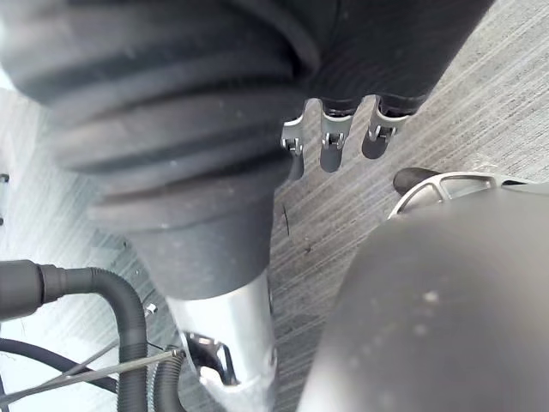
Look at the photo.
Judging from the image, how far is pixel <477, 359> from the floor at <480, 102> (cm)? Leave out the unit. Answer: 63.0
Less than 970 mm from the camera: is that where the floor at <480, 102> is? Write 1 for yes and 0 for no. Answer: 1
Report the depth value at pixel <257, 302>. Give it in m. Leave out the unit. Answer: 0.083
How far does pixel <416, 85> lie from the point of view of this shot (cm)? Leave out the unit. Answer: 9.0
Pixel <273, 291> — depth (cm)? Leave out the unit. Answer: 75.2
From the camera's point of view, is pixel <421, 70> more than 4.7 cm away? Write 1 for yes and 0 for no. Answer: 1
